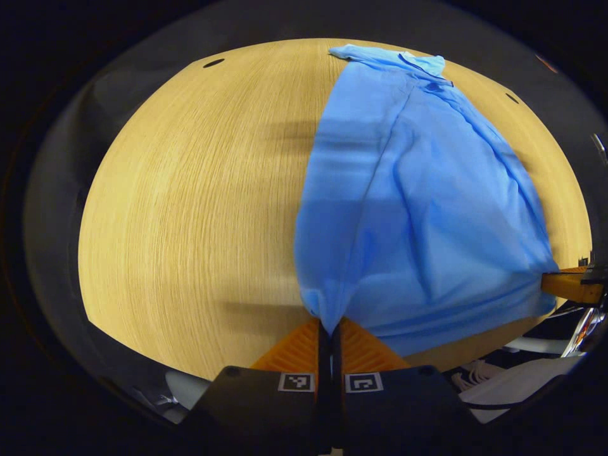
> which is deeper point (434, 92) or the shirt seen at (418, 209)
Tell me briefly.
Looks like point (434, 92).
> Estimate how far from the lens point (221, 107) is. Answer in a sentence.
Point (221, 107) sits about 20.8 cm away.
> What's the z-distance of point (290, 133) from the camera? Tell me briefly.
Roughly 18.6 cm.
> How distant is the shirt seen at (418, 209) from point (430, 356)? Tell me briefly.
Straight line: 15.7 cm.
